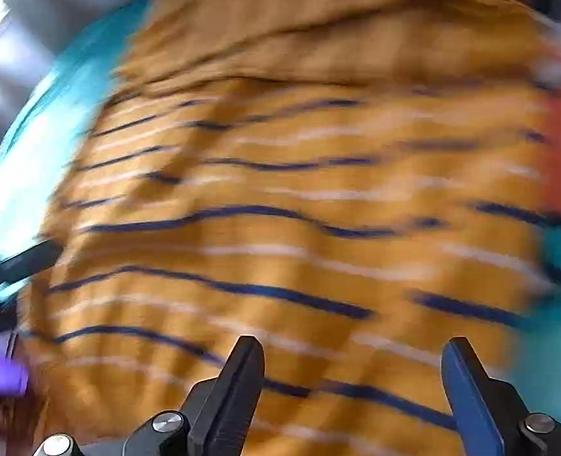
Of the point at (508, 41) and the point at (34, 150), the more remote from the camera is the point at (34, 150).
The point at (340, 395) is at a depth of 158 mm.
The range from the camera to the point at (154, 83) is 344 mm.
